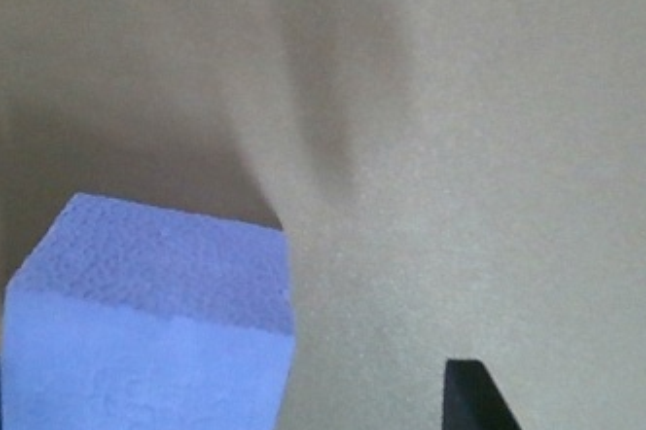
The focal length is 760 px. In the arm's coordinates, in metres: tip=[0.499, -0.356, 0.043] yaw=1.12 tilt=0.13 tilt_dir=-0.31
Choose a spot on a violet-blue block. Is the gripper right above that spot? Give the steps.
Violet-blue block: at (150, 320)
Going straight down, the gripper lands at: (223, 398)
Gap right in the image ≈ -0.013 m
Gap up in the image ≈ 0.023 m
Image right, in the arm's axes = (cos(yaw), sin(yaw)) = (cos(1.12), sin(1.12)) = (0.436, 0.900)
Image up, in the arm's axes = (-sin(yaw), cos(yaw)) = (-0.900, 0.436)
Move = gap right · image right + gap up · image up = -0.013 · (0.436, 0.900) + 0.023 · (-0.900, 0.436) = (-0.026, -0.002) m
New position = tip + move = (0.499, -0.356) + (-0.026, -0.002) = (0.473, -0.358) m
Length of the move = √((-0.026)² + (-0.002)²) = 0.026 m
Lined up (within 0.02 m)? 0.026 ≥ 0.02, so no
